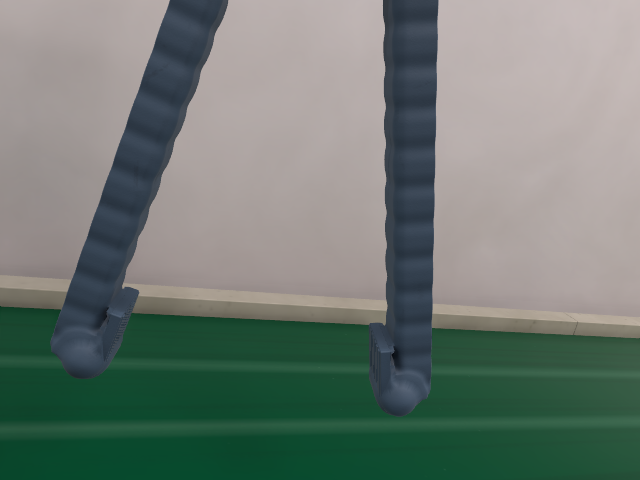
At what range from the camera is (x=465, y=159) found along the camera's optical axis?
0.991 meters

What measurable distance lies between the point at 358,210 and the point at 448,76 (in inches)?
11.37

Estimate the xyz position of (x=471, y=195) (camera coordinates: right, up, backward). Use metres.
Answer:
(0.299, 0.088, -1.020)

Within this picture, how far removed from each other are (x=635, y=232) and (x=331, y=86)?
0.784m

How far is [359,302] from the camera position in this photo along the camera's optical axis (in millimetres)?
895

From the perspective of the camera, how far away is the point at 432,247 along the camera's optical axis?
0.282 m

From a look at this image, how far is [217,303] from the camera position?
0.799 metres

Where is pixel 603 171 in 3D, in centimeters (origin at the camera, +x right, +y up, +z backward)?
(59.5, 14.4, -108.6)

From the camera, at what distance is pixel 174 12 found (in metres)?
0.239

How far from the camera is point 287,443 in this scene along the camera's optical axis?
21.73 inches

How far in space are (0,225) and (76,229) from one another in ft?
0.358

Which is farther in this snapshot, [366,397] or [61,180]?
[61,180]

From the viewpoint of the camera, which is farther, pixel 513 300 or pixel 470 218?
pixel 513 300

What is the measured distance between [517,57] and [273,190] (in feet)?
1.680

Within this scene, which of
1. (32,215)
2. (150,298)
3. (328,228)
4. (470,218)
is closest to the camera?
(150,298)

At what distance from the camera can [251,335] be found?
76.7 cm

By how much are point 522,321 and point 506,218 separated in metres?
0.215

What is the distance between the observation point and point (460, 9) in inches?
35.29

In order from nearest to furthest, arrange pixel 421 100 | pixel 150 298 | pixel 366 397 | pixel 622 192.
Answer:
pixel 421 100 → pixel 366 397 → pixel 150 298 → pixel 622 192

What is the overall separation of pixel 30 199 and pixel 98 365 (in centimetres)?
64.0

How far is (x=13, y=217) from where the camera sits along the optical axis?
0.813 m

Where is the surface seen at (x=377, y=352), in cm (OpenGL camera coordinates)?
(3.4, -6.6, -30.4)

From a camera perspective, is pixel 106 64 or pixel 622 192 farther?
pixel 622 192
